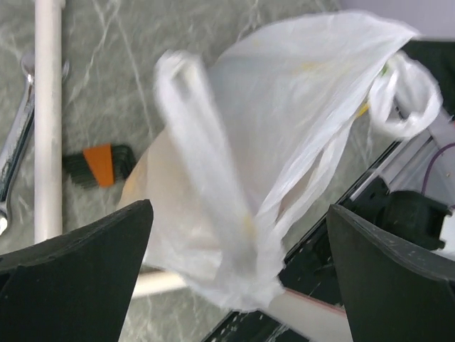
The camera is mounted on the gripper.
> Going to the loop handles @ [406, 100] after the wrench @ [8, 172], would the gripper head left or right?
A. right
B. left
A
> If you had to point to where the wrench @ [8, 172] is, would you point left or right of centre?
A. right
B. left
B
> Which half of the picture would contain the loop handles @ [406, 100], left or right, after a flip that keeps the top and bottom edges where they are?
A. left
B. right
A
